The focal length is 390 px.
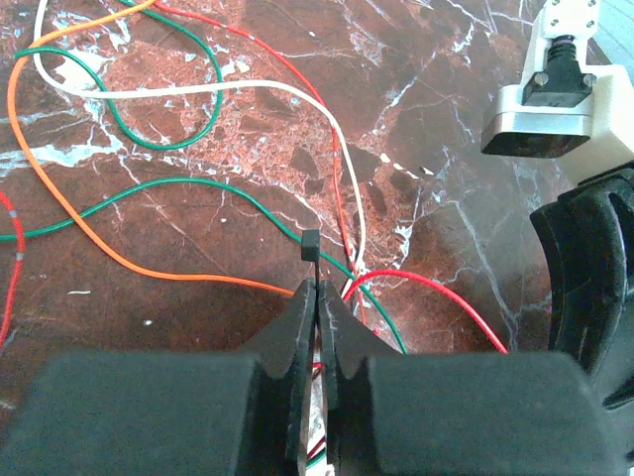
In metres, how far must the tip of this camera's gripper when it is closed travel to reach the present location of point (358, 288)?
0.037

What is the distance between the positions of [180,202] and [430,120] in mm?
171

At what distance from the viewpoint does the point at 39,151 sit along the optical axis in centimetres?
13.3

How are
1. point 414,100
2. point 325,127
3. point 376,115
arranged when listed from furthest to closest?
point 414,100 → point 376,115 → point 325,127

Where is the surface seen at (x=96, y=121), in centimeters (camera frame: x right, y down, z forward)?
(-8.4, -4.5, 14.6)

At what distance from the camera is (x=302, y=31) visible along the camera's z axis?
0.218 meters

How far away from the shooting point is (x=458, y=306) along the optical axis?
20.6 cm

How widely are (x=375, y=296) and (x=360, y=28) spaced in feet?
0.563

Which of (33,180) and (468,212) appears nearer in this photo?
(33,180)

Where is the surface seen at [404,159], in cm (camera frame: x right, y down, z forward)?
(5.0, -4.6, 22.4)

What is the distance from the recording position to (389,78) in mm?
242

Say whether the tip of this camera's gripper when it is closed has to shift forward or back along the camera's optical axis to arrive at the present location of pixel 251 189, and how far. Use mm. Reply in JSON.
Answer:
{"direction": "forward", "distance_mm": 19}

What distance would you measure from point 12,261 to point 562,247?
0.735ft

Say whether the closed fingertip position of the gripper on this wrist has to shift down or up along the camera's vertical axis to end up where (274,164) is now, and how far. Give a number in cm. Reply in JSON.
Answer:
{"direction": "up", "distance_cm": 5.3}

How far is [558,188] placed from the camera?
0.300 metres

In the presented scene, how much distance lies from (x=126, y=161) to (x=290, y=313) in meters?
0.092

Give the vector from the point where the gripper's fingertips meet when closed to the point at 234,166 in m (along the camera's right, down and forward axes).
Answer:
(-0.030, -0.050, 0.019)

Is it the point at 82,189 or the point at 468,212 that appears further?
the point at 468,212

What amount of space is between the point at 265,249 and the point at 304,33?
134mm

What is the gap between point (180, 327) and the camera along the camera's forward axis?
137 millimetres

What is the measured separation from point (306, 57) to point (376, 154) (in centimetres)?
6.6

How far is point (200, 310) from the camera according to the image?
0.143 m

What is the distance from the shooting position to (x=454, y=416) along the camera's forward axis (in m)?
0.031

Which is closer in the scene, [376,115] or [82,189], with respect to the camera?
[82,189]

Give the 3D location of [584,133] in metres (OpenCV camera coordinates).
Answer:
(0.112, -0.044, 0.161)

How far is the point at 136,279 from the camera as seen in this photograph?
136 millimetres

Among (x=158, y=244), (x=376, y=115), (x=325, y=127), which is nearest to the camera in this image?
(x=158, y=244)
